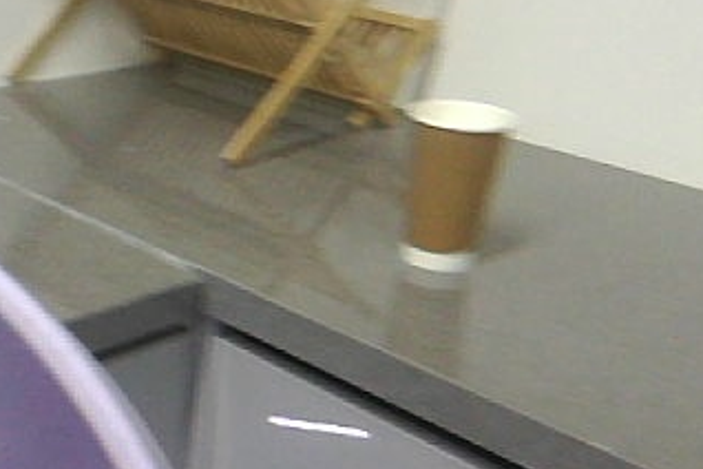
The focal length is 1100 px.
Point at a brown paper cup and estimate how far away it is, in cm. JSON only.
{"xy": [460, 136], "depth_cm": 92.6}
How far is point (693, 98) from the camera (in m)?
1.238
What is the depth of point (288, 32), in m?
1.287
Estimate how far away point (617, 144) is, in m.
1.313
